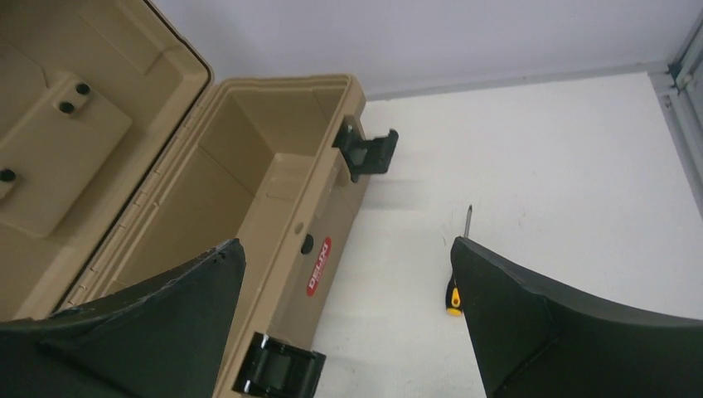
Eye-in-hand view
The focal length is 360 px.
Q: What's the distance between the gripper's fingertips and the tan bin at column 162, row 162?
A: Roughly 414 millimeters.
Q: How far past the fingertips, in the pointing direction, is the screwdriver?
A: Roughly 90 millimeters.
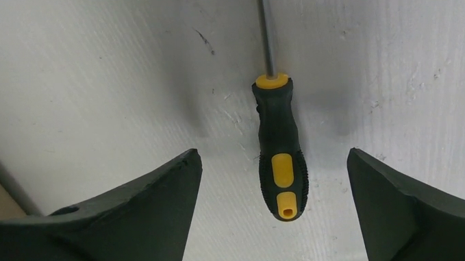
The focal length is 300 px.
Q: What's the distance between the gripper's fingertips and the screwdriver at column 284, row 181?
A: Roughly 15 millimeters.
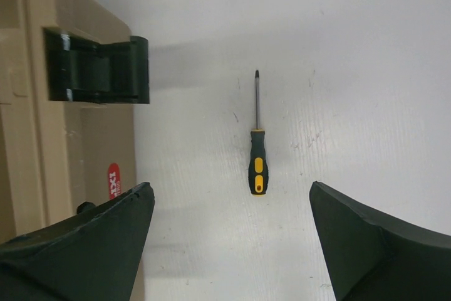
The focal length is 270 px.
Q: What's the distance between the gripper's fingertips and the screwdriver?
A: Roughly 185 millimeters.
